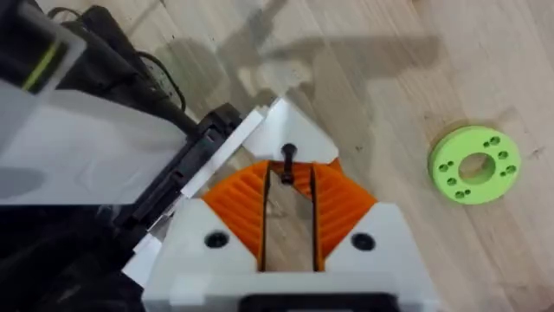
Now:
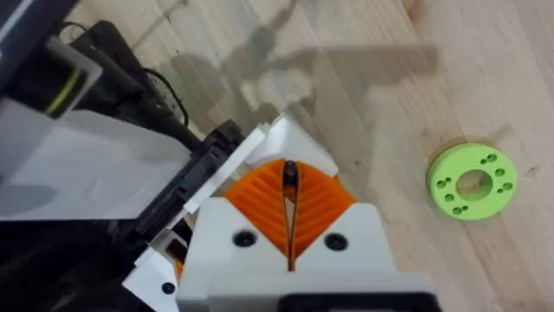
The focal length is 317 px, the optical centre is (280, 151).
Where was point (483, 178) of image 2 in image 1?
[486, 161]
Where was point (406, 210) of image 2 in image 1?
[408, 195]
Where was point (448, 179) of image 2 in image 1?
[451, 163]
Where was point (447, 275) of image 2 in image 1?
[450, 260]
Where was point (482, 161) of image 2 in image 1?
[485, 144]
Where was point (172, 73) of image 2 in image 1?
[169, 59]
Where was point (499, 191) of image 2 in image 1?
[501, 174]
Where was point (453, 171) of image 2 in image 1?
[455, 154]
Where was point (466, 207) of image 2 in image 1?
[468, 191]
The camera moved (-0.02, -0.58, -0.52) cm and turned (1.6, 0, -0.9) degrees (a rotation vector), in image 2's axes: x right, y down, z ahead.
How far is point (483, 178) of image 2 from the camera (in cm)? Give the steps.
In image 1: (486, 161)
Lens distortion: small
Corrected for the turn = (486, 161) rotated by (-1.6, 0, 0.9) degrees = (486, 173)
Shift in y = 173 − 178 = -5 px, too small to triangulate
Depth by eye ≈ 36.0 cm
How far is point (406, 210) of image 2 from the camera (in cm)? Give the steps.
In image 1: (408, 195)
Lens distortion: small
Corrected for the turn = (408, 195) rotated by (-1.6, 0, 0.9) degrees = (408, 206)
Shift in y = 206 − 210 = -4 px, too small to triangulate
Depth by eye ≈ 38.8 cm
